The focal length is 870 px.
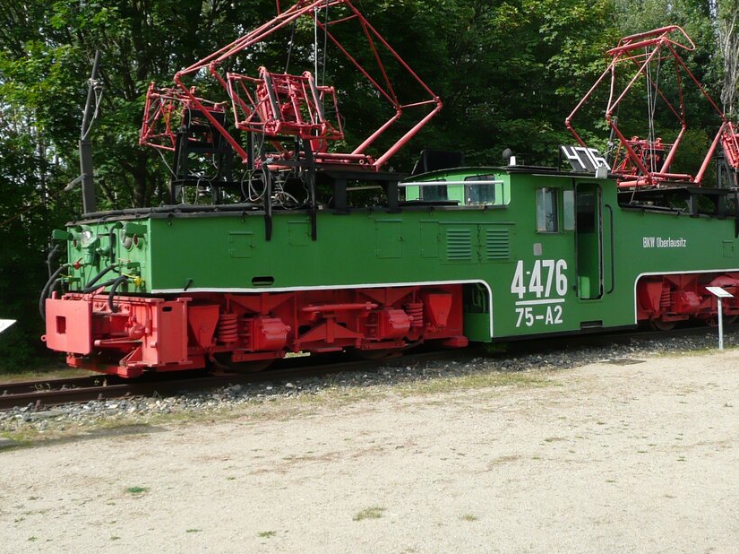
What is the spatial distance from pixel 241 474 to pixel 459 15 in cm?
1584

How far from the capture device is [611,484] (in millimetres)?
5906

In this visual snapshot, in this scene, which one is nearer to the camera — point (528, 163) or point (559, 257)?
point (559, 257)

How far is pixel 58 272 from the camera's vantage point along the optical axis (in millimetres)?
10992

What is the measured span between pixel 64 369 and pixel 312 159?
7.44m

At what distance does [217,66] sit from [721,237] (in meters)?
9.55

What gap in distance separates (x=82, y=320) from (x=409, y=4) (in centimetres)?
1153

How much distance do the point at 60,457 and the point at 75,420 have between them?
158 centimetres

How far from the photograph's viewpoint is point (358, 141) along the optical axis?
19.2 metres

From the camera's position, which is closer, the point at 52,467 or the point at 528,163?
the point at 52,467

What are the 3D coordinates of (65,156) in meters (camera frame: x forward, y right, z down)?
(16.81, -5.69, -2.26)

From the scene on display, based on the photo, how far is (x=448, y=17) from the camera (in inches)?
782

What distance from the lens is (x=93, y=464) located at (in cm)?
693

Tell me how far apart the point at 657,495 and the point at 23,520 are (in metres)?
4.04

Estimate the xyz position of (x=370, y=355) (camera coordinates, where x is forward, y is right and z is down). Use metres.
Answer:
(11.67, 0.02, 1.05)

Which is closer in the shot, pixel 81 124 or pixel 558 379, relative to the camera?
pixel 558 379

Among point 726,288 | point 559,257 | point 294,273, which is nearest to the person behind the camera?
point 294,273

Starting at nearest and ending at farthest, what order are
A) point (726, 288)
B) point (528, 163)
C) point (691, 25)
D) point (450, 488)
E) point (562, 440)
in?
point (450, 488) < point (562, 440) < point (726, 288) < point (528, 163) < point (691, 25)

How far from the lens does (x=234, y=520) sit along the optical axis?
5.41 meters

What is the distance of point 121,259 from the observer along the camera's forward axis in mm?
10044

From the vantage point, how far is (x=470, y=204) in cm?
1193

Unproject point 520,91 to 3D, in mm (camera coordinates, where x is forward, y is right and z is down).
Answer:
(22492, 3936, -4806)

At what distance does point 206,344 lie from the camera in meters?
9.94
